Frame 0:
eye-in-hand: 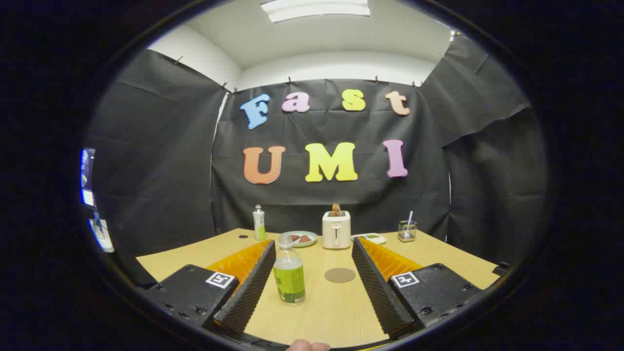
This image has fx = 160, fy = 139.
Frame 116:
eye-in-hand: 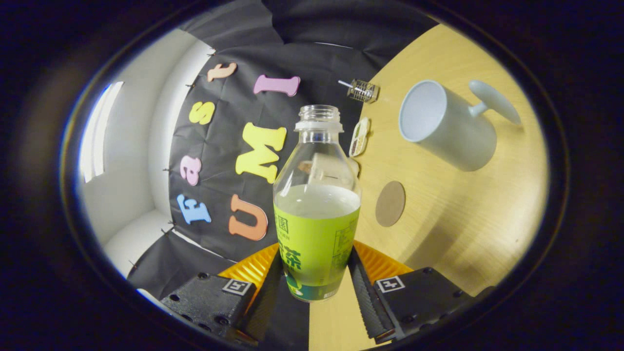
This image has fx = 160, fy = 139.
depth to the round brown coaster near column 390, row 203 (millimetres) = 322
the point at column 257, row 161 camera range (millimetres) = 838
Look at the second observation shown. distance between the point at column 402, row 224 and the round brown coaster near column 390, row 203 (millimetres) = 80
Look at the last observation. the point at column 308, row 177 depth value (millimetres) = 92
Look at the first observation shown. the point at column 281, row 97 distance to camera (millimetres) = 1078
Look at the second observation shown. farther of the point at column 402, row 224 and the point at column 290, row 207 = point at column 402, row 224
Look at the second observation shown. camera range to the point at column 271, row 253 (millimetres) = 110
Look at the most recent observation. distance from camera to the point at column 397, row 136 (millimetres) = 376
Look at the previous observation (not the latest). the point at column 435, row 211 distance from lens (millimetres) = 839
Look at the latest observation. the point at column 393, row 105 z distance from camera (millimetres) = 421
